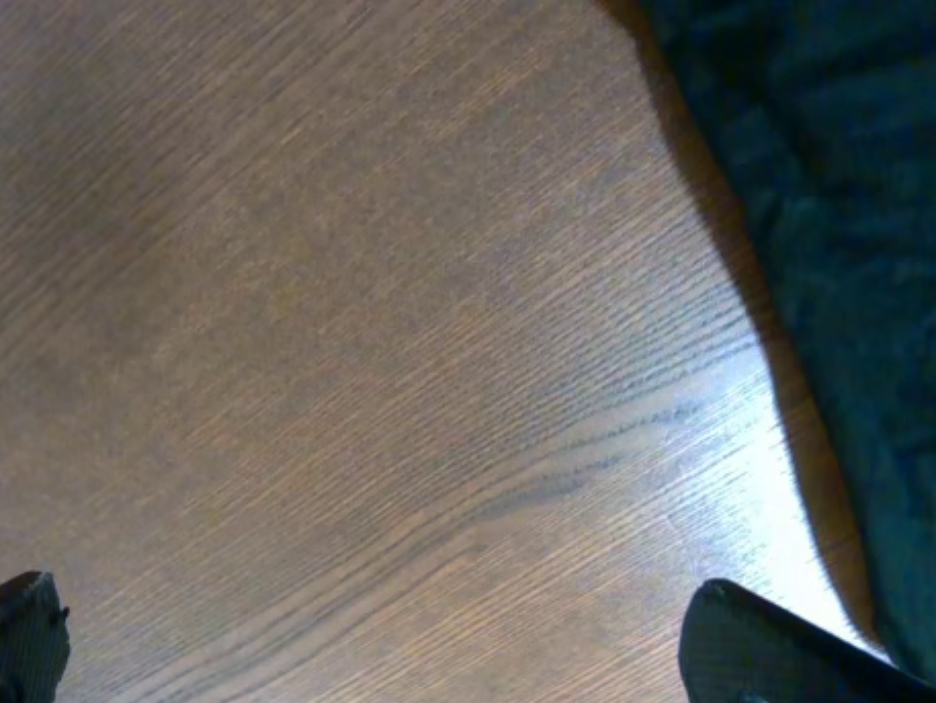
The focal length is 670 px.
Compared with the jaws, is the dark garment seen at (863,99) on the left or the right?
It's right for the dark garment seen at (863,99).
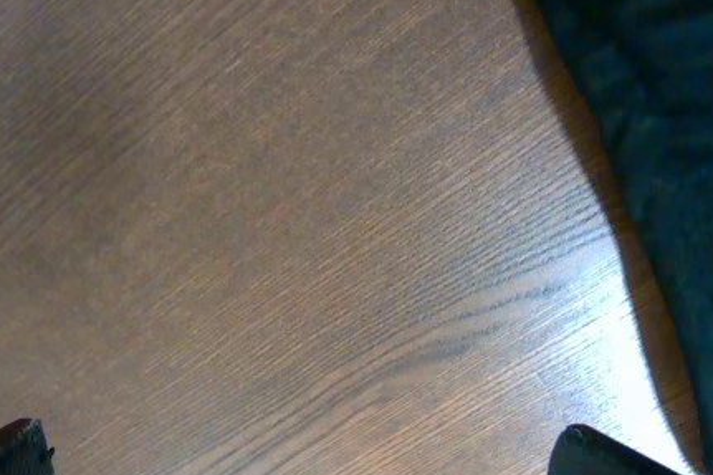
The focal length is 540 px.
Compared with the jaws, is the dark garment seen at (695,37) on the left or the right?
It's right for the dark garment seen at (695,37).
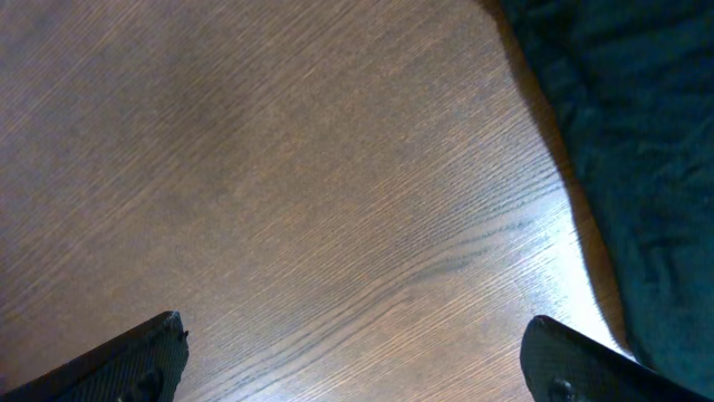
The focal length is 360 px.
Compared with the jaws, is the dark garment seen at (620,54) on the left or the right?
It's right for the dark garment seen at (620,54).
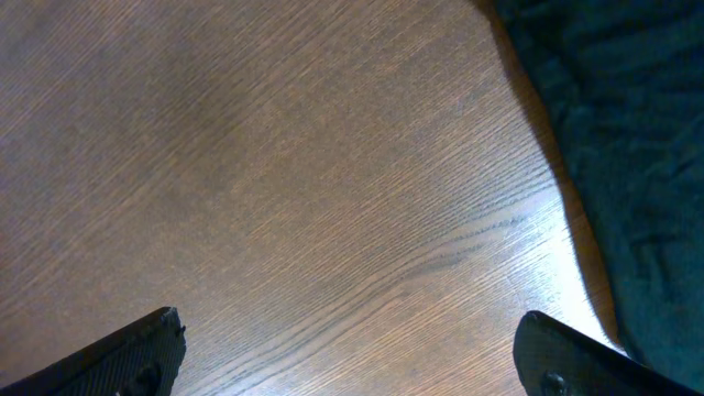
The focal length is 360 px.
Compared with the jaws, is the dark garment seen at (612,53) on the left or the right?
It's right for the dark garment seen at (612,53).
